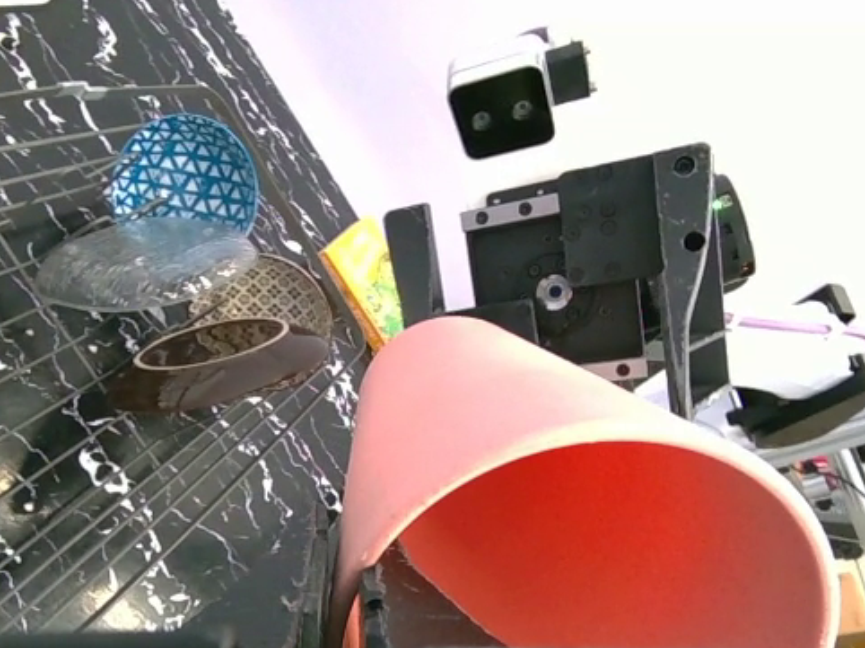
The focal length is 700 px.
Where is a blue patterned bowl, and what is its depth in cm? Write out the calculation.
Position in the image: (183, 167)
Endpoints: (118, 161), (257, 177)
Span in the image = √((257 - 118)² + (177 - 161)²) = 140 px
True span ≈ 11.0 cm
Depth = focal length × true span / span in the image = 700 × 11.0 / 140 = 55.0 cm
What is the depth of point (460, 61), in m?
0.302
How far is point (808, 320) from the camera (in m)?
0.506
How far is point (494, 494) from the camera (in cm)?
19.1
